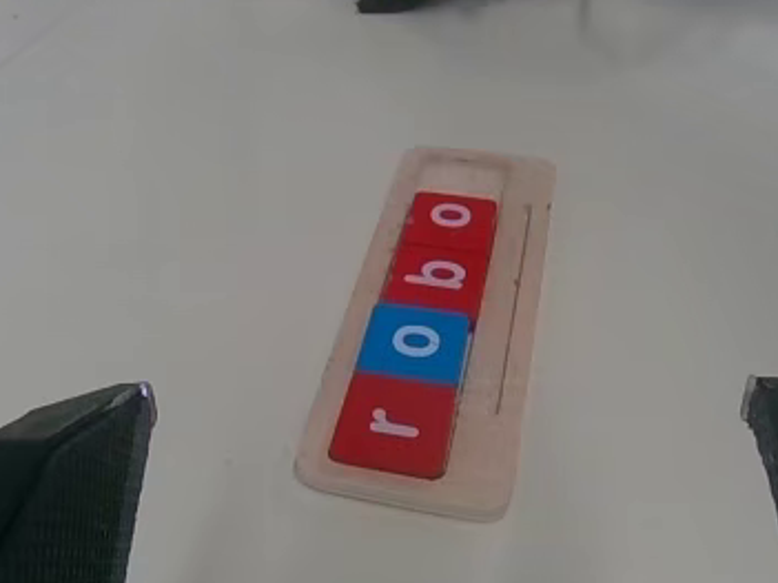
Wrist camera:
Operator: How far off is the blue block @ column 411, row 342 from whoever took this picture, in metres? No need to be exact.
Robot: Its depth is about 0.24 m.
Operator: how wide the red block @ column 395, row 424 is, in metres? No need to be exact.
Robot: Maybe 0.03 m.
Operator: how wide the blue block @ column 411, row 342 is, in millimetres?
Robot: Around 28 mm across.
